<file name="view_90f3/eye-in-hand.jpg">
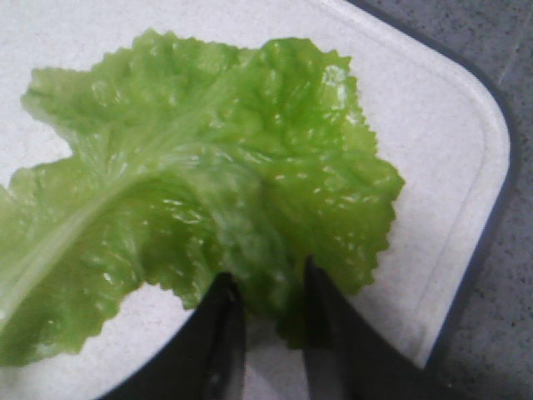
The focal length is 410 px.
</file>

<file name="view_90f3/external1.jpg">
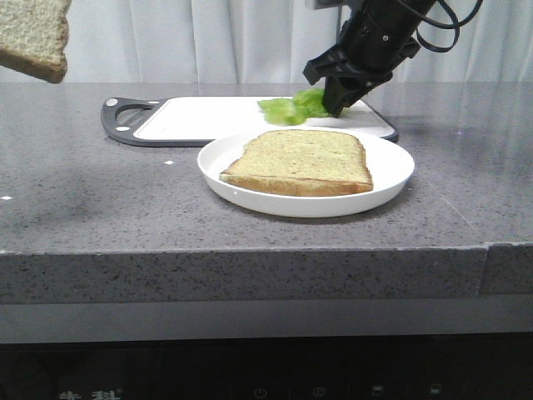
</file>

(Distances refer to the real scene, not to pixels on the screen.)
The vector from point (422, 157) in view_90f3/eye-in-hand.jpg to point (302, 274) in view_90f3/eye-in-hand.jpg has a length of 7.6 cm.
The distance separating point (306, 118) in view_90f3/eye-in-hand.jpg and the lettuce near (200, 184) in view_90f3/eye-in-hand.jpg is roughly 4.7 cm.
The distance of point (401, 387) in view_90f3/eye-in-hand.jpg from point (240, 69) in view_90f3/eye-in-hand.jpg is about 11.2 cm.
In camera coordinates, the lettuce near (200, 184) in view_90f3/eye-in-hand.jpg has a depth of 11.7 cm.
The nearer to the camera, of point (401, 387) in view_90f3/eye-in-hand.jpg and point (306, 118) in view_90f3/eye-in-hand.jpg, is point (401, 387) in view_90f3/eye-in-hand.jpg.
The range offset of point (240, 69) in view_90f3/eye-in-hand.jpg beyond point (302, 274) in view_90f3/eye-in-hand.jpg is 2.8 cm.
